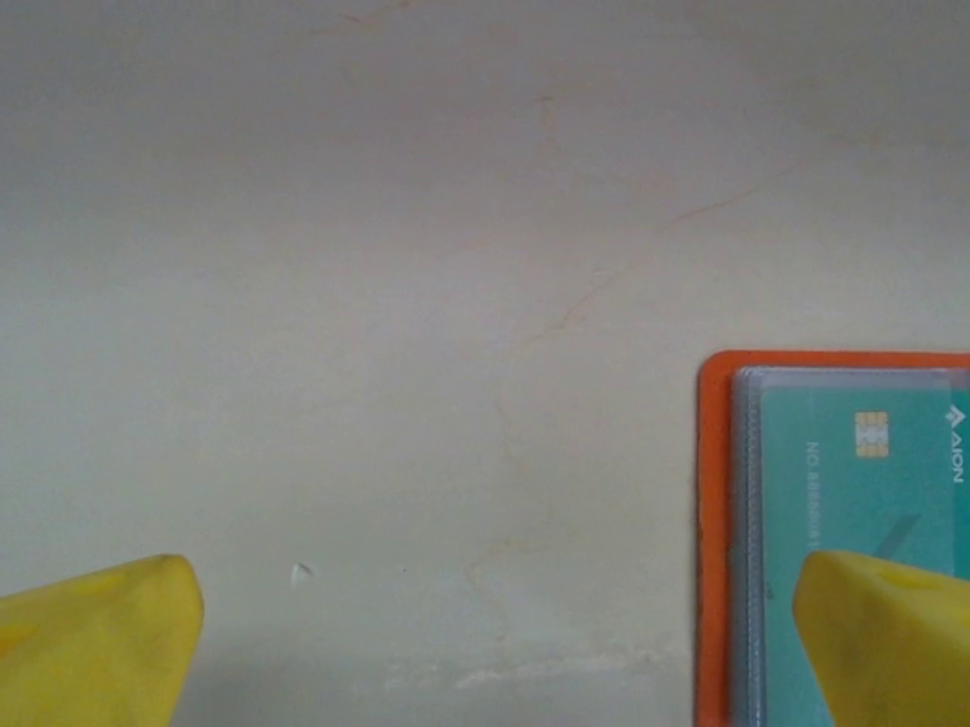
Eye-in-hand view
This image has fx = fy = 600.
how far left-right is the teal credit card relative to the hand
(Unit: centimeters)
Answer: 9.1 to the right
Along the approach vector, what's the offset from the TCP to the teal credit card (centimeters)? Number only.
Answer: 5.0
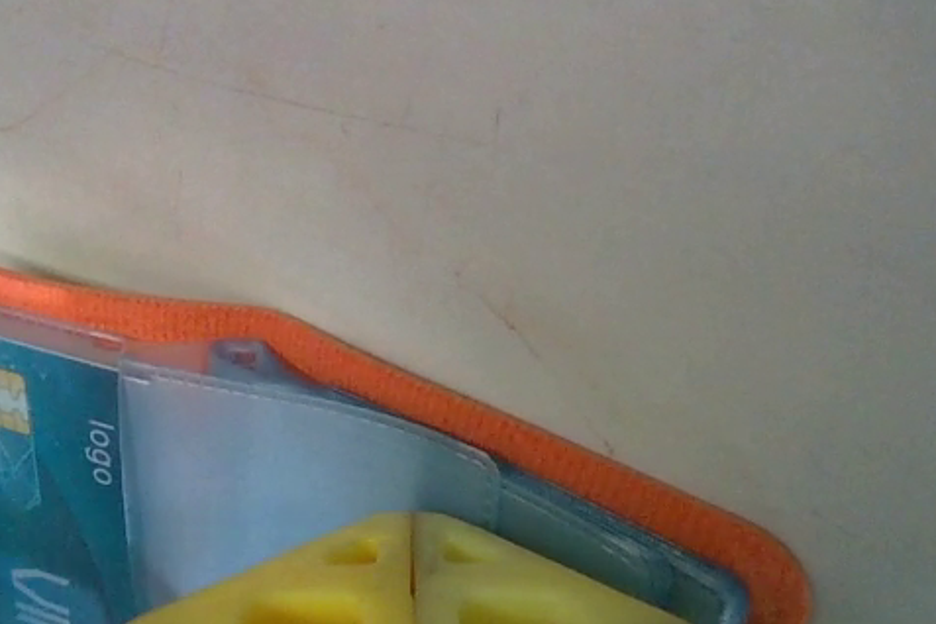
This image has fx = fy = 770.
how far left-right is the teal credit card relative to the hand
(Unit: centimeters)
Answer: 6.6 to the left
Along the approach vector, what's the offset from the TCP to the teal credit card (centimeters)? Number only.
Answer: 2.6
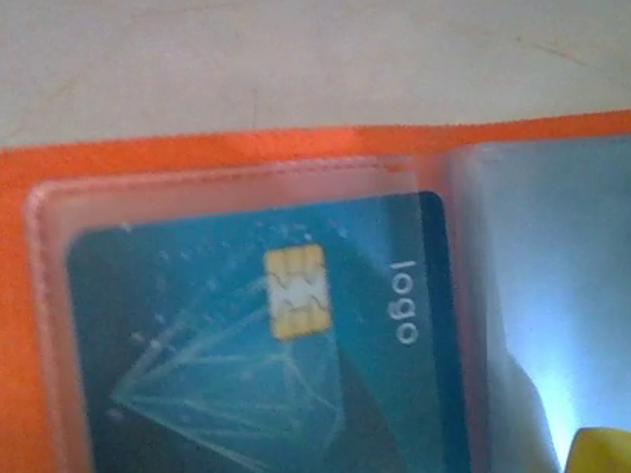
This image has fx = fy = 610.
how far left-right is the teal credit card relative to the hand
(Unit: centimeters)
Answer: 0.3 to the left
